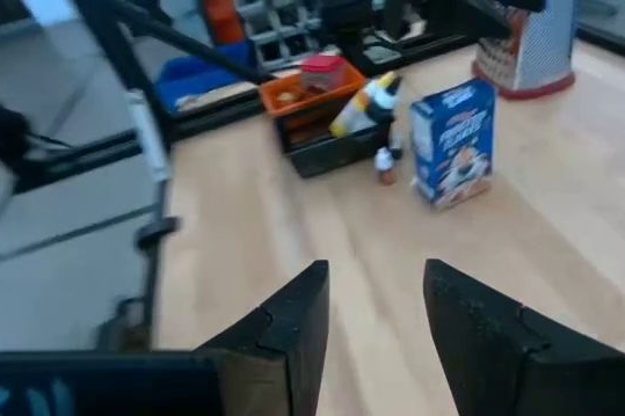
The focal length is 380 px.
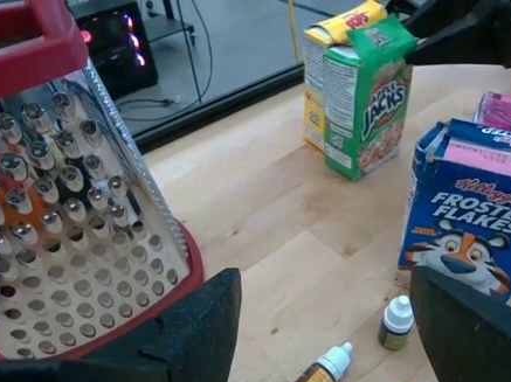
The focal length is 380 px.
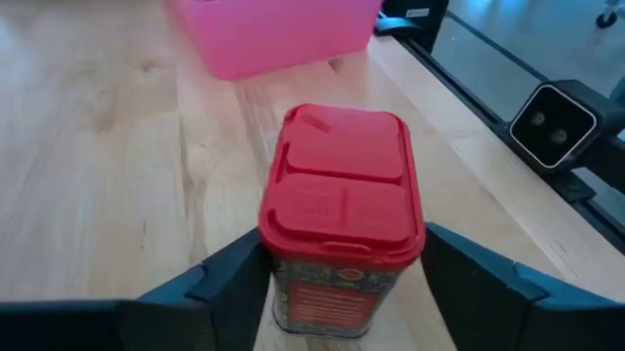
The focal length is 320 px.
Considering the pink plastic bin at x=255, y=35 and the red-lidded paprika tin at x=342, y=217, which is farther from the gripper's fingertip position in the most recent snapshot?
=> pink plastic bin
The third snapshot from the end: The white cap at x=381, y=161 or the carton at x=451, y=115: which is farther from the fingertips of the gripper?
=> white cap
